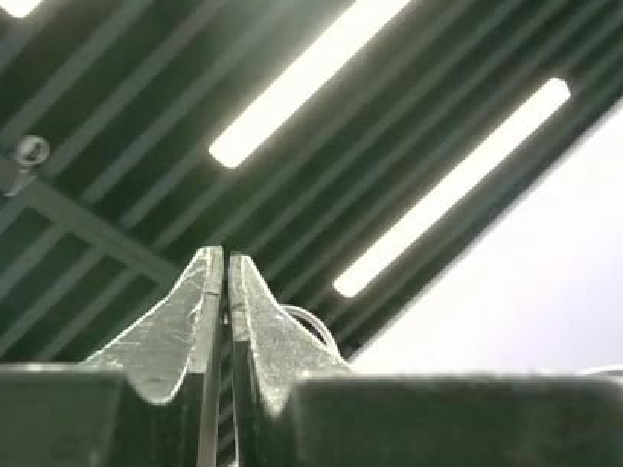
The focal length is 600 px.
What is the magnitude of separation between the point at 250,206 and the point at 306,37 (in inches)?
22.07

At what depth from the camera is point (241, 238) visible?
6.635ft

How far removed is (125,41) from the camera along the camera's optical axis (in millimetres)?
1446

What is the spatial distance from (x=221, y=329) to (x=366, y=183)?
81.53 inches

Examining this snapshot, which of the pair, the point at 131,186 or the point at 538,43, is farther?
the point at 538,43

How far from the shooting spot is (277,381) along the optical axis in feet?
0.235

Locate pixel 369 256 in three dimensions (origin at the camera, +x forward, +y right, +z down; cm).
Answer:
(238.6, 21.8, 8.5)

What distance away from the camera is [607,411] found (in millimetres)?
36

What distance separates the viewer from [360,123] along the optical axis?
1998 millimetres

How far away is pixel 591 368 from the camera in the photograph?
0.547 metres

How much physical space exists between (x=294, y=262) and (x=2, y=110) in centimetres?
116.8

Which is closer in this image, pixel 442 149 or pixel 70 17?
pixel 70 17

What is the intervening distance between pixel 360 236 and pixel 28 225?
119.9cm

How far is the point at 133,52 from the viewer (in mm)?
1469

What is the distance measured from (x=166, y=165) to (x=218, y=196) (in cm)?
21.9

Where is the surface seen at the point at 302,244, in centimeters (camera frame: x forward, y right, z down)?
(216.4, -3.7, 3.6)

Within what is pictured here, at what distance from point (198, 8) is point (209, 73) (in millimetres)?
182

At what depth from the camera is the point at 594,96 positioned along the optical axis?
2.494 meters

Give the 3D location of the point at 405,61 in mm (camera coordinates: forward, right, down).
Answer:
(1917, 298, -548)

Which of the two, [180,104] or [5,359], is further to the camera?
[5,359]

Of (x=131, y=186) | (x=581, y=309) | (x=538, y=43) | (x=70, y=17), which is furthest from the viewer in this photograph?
(x=538, y=43)

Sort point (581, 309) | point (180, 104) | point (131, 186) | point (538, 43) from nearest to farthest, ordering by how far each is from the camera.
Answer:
point (581, 309), point (180, 104), point (131, 186), point (538, 43)

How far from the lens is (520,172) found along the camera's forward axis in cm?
254.0
